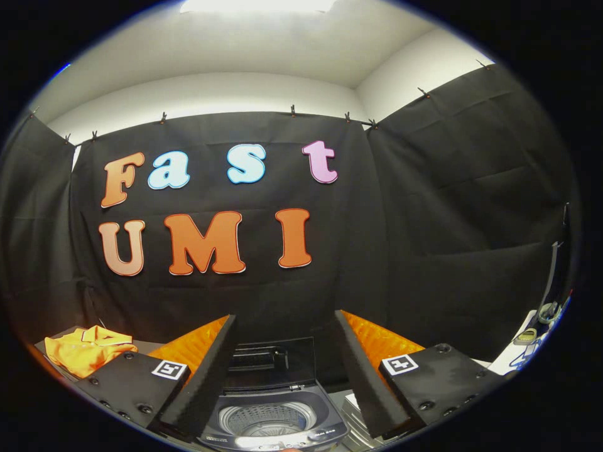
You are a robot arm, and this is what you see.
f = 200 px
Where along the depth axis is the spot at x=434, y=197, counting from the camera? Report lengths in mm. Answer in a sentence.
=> From where the picture was taken, the spot at x=434, y=197 is about 895 millimeters away.
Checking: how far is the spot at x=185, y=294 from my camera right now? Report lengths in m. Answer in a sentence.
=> The spot at x=185, y=294 lies at roughly 0.782 meters from the camera.
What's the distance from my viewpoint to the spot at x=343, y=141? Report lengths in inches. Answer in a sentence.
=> The z-distance from the camera to the spot at x=343, y=141 is 46.0 inches.
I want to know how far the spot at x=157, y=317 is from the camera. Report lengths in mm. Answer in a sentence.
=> The distance from the camera to the spot at x=157, y=317 is 722 millimeters.
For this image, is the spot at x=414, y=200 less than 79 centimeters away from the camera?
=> no
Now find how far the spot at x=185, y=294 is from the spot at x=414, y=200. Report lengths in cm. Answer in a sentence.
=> A straight line from the spot at x=414, y=200 to the spot at x=185, y=294 would be 130.7 centimeters long.
